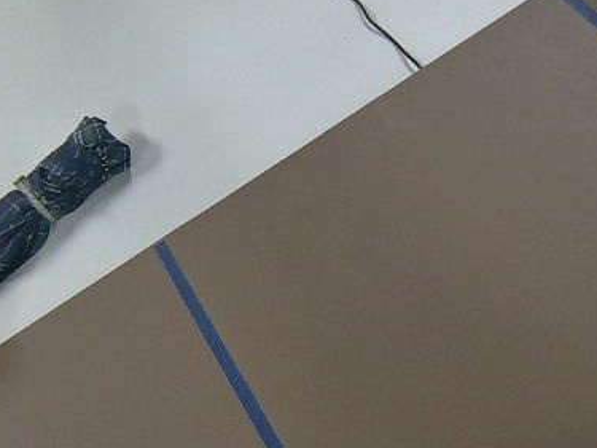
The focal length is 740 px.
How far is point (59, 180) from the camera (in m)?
0.732
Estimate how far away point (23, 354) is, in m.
0.583
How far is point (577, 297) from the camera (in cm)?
51.3
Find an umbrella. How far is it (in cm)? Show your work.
Location: (7, 235)
Endpoints: (2, 200), (42, 243)
Size in pixels = √((42 − 2)² + (243 − 200)²) = 59 px
True size ≈ 5.6 cm
Depth = focal length × true size / size in pixels = 740 × 5.6 / 59 = 70.2 cm
